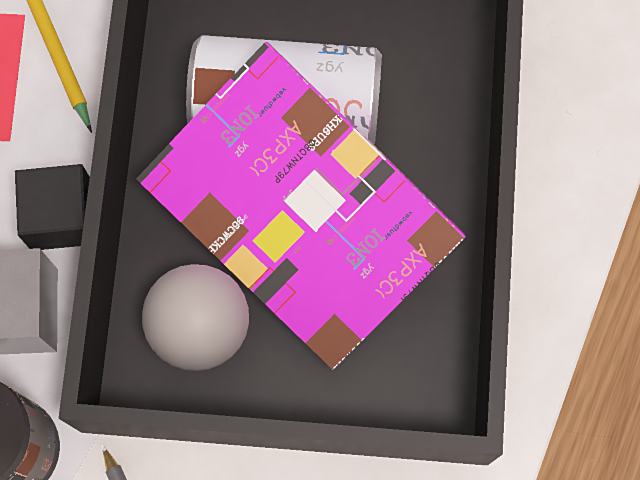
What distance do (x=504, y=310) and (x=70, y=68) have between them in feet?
1.12

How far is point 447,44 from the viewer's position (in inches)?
35.61

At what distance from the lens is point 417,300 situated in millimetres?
859

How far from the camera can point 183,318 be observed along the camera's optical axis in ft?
2.60

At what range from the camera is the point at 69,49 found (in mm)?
909

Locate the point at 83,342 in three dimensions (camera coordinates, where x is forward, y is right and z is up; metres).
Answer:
(0.781, -0.140, -0.061)

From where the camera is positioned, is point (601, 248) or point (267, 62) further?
point (601, 248)

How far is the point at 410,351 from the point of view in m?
0.85

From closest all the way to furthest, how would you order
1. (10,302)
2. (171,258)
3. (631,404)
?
(10,302) → (171,258) → (631,404)

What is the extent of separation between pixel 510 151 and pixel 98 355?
11.31 inches

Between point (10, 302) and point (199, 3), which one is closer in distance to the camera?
point (10, 302)

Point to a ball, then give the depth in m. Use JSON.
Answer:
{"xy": [195, 317], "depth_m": 0.791}

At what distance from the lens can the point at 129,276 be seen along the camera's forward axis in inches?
34.05

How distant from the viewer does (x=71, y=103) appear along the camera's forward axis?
891 mm

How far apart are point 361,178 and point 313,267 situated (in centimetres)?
6.4

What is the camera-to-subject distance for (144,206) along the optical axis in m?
0.88

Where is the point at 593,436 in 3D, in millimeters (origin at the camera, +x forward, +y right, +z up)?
(1506, 313, -225)

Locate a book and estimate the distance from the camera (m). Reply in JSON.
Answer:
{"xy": [300, 205], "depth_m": 0.823}

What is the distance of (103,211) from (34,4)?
0.610ft
